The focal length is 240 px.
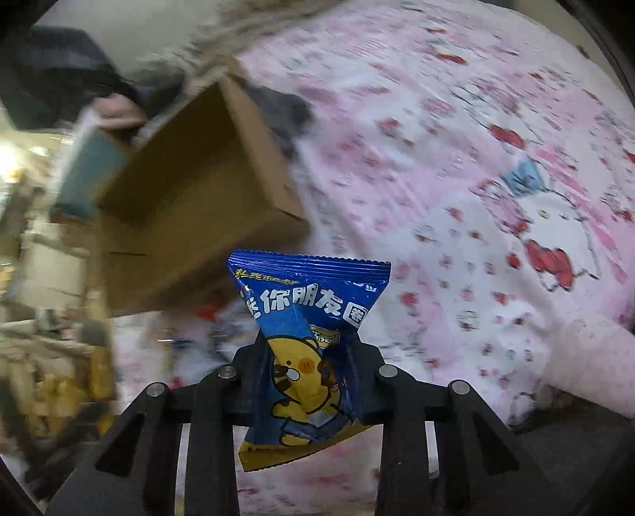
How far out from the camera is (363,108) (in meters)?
0.271

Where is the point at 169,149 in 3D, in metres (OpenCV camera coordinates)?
(-0.187, -0.156, 0.268)

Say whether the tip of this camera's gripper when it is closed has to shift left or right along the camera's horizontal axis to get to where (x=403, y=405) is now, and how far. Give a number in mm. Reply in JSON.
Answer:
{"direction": "right", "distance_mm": 27}

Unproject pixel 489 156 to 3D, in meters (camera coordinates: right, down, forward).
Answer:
(0.187, -0.111, 0.181)

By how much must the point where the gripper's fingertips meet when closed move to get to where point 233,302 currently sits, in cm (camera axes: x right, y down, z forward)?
(-8.5, 0.7, 13.7)

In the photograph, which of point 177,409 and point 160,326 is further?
point 160,326

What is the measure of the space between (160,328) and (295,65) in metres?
0.559

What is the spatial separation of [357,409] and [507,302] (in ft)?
0.568

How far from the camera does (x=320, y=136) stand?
11.69 inches

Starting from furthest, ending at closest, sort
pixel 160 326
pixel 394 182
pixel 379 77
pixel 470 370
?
pixel 160 326, pixel 379 77, pixel 394 182, pixel 470 370

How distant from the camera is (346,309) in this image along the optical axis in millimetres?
94

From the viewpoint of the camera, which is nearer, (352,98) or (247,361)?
(247,361)

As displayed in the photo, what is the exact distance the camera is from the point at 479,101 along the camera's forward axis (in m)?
0.197

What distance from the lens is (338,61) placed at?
33.4cm

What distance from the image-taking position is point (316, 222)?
0.886 feet

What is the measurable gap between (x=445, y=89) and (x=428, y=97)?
0.034m

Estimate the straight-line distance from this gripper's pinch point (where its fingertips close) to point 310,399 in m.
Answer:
0.046

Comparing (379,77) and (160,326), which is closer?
(379,77)

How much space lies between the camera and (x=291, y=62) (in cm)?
39.7

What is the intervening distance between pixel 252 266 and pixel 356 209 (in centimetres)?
17.1

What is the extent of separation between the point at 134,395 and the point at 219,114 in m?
0.485

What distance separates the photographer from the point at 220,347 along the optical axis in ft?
0.878

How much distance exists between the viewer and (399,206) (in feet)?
0.721

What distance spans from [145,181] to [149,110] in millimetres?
688

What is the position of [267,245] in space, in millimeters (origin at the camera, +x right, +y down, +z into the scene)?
(-43, -20, 259)

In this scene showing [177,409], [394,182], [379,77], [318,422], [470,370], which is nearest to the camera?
[177,409]

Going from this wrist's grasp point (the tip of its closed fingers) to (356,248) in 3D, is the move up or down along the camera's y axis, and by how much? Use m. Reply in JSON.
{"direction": "up", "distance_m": 0.052}
